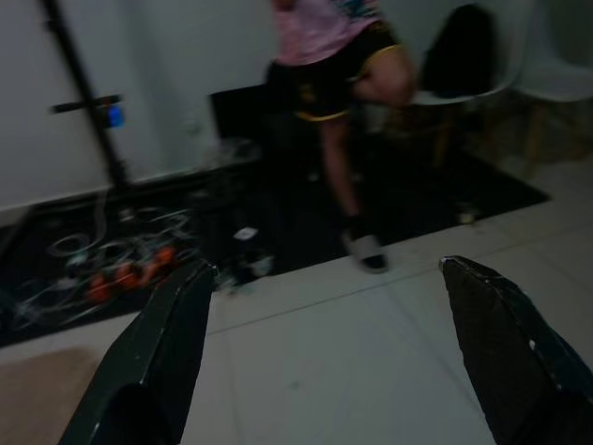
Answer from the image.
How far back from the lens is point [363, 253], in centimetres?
133.8
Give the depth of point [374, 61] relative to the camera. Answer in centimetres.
107.2
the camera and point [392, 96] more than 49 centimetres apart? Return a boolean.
True
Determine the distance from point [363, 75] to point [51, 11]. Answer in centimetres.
103.3
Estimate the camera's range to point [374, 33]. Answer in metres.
1.092
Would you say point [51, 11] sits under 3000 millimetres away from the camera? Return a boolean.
True
